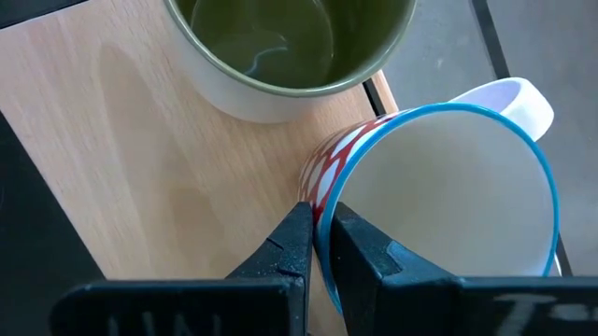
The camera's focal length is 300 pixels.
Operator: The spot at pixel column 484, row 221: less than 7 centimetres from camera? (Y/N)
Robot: N
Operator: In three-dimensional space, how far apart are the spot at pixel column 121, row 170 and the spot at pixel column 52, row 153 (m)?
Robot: They're about 0.036 metres apart.
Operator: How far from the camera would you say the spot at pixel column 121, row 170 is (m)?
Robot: Close to 0.175 metres.
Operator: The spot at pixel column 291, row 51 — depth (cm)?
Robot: 19.6 centimetres, roughly.
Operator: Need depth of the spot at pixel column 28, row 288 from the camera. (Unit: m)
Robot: Roughly 0.189 metres.
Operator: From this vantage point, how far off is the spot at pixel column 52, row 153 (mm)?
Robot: 167 millimetres from the camera.
